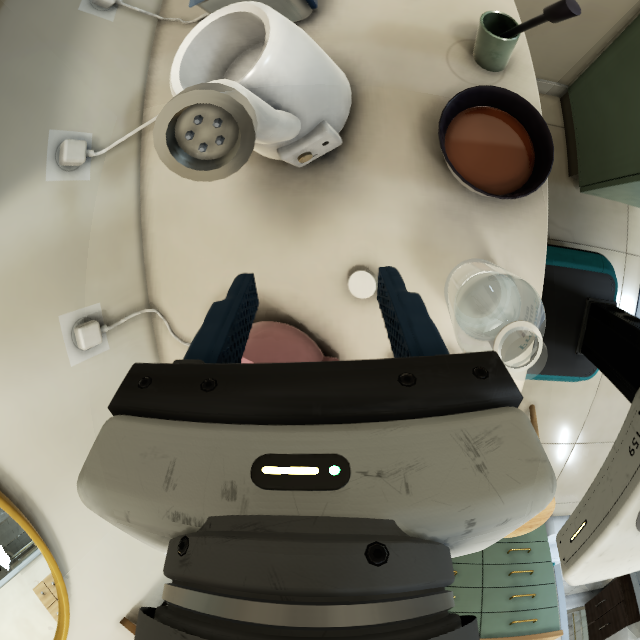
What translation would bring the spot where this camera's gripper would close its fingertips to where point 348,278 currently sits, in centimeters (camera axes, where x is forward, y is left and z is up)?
(18.4, -3.5, 2.9)

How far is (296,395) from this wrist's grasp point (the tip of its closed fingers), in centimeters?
10.1

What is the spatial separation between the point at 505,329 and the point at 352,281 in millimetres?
202

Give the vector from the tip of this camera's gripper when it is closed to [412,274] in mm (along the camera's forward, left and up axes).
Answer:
(157, -105, 31)

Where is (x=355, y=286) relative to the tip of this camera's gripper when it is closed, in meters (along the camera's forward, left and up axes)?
(0.167, -0.041, 0.018)

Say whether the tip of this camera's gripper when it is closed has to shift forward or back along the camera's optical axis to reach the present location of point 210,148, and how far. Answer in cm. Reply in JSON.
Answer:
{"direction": "back", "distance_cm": 4.0}

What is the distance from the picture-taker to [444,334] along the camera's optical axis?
0.33 m

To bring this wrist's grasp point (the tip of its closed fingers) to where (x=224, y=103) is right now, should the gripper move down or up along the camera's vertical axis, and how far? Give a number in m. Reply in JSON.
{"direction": "up", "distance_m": 0.072}

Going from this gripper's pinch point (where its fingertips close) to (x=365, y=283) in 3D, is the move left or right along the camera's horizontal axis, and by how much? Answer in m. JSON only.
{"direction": "right", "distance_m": 0.052}

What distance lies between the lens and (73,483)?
31.2 centimetres

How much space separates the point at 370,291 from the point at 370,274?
1.9 centimetres

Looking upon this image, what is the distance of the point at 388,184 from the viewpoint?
0.983ft

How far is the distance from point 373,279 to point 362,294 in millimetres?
21

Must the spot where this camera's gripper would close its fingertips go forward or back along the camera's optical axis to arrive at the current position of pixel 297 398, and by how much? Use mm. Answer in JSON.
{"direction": "back", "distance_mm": 94}

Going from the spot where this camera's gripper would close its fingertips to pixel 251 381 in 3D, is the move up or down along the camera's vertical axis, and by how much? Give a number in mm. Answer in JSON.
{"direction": "down", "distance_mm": 35}

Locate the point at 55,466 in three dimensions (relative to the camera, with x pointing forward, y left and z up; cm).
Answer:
(28.6, 39.8, -22.0)

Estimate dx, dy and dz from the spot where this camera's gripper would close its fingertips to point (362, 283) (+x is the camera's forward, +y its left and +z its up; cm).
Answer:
(16.3, -4.9, 2.1)

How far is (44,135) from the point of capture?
227mm

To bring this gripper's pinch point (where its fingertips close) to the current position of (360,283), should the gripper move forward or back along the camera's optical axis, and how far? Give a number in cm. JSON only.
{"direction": "forward", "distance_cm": 16.4}

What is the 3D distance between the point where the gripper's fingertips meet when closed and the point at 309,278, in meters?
0.20
